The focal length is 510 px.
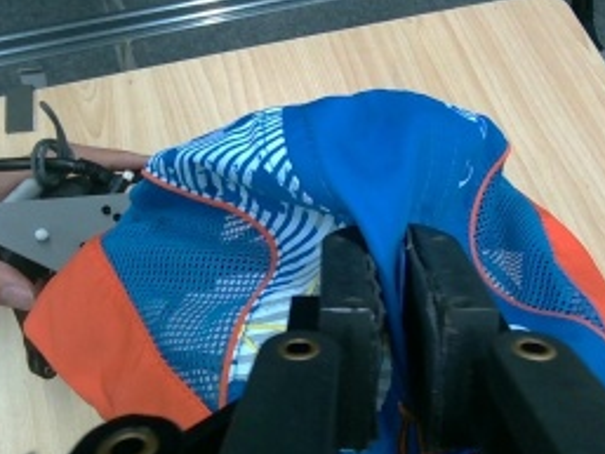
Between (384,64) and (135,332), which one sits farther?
(384,64)

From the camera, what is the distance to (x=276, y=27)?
130.9 centimetres

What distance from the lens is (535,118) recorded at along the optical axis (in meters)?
0.46

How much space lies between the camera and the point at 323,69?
0.47 metres

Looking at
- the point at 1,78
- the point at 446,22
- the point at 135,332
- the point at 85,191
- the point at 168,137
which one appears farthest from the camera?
the point at 1,78

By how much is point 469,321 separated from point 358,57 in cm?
44.1

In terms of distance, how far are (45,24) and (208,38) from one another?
1.209ft

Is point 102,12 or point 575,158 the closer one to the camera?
point 575,158

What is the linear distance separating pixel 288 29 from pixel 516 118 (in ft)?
3.17

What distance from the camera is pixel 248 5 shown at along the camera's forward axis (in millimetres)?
1295

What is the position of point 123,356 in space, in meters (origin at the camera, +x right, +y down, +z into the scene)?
(-0.052, 0.038, 0.154)

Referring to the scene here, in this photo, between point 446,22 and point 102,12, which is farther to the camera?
point 102,12

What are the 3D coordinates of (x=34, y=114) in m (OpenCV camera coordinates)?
(-0.221, -0.094, 0.441)

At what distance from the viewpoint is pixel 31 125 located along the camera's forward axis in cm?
43.7

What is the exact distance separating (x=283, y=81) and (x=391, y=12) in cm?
100.4

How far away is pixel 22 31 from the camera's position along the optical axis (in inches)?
48.13

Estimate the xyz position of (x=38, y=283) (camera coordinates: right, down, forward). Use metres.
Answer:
(-0.144, 0.031, 0.291)

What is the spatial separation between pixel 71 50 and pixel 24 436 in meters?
1.10

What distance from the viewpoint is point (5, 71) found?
1.23m

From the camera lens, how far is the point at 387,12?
1334 millimetres

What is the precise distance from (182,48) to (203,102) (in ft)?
2.98

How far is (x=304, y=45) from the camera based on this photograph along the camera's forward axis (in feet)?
1.58

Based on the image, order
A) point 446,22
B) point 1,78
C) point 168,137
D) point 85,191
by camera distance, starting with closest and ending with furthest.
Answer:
point 85,191 → point 168,137 → point 446,22 → point 1,78
